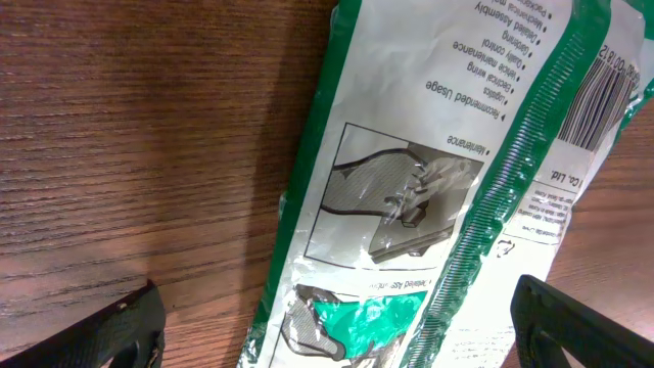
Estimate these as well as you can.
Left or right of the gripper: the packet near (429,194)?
right
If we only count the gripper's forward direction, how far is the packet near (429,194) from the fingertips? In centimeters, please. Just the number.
1.8
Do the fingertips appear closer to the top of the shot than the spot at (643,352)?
yes
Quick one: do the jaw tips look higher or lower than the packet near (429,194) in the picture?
lower
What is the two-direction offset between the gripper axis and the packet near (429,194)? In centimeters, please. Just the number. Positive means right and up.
3.2, 2.5
